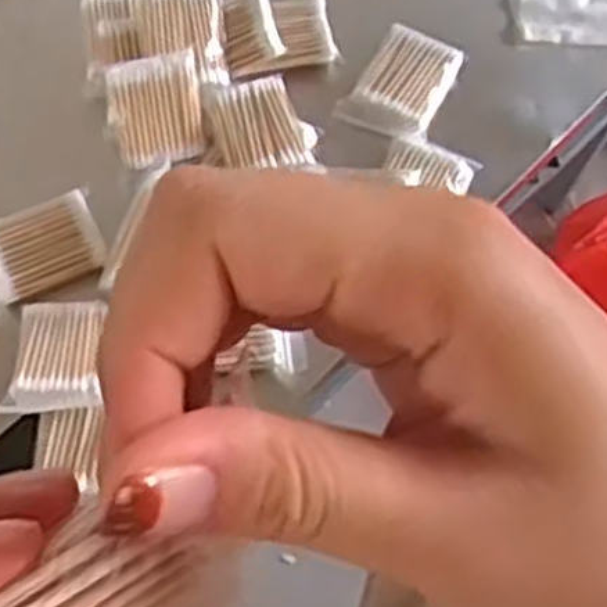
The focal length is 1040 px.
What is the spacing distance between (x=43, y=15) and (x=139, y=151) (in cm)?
17.5

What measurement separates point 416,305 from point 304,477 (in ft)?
0.106

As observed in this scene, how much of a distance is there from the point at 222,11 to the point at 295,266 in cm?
57.2

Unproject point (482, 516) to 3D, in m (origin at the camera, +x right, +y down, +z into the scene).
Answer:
(0.028, 0.033, 0.170)

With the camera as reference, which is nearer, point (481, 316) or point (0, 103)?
point (481, 316)

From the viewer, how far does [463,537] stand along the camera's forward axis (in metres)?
0.170

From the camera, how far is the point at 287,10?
2.494 feet

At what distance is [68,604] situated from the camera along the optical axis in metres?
0.163

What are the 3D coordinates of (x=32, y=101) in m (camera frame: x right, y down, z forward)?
(-0.208, -0.154, 0.776)

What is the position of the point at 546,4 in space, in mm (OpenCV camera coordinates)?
(184, -225, 776)

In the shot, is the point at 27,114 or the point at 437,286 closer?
the point at 437,286

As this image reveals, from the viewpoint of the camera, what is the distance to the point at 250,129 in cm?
67.8

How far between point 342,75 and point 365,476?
59.8 centimetres

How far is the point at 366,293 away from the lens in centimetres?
16.9

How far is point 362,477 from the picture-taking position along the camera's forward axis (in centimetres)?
16.9

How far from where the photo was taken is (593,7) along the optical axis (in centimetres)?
77.7

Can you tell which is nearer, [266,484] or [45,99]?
[266,484]

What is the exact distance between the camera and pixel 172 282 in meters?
0.165

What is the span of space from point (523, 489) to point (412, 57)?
60.0 cm

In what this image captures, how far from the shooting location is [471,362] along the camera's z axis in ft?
0.561

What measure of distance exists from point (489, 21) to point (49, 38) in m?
0.338
